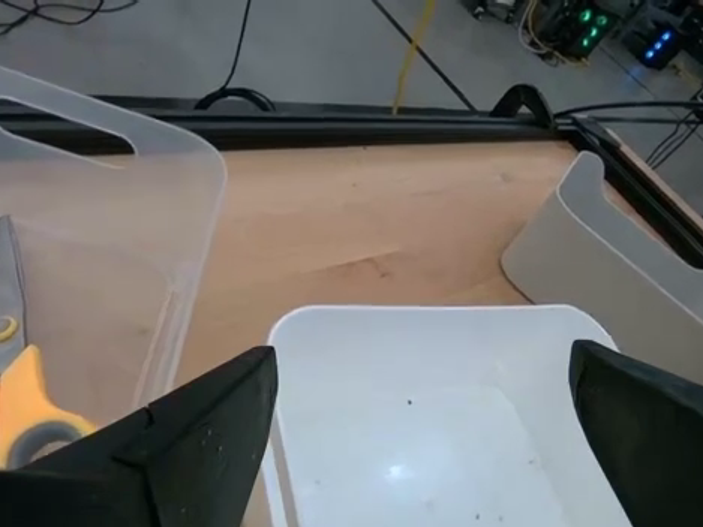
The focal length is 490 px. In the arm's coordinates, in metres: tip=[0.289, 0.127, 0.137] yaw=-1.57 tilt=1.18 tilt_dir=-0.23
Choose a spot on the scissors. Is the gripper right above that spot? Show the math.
Scissors: pixel (0, 421)
Going straight down, the gripper lands at: (280, 491)
Error right in the picture ≈ -0.091 m
Error up in the picture ≈ 0.013 m
Picture right, in the arm's axes = (cos(yaw), sin(yaw)) = (cos(-1.57), sin(-1.57)) = (0.001, -1.000)
Picture up, in the arm's axes = (-sin(yaw), cos(yaw)) = (1.000, 0.001)
Move = error right × picture right + error up × picture up = -0.091 × (0.001, -1.000) + 0.013 × (1.000, 0.001) = (0.013, 0.091) m
Target = tip + move = (0.289, 0.127) + (0.013, 0.091) = (0.302, 0.218) m
Length of the move = √(0.013² + 0.091²) = 0.092 m
Lined up (within 0.02 m)? 0.092 ≥ 0.02, so no
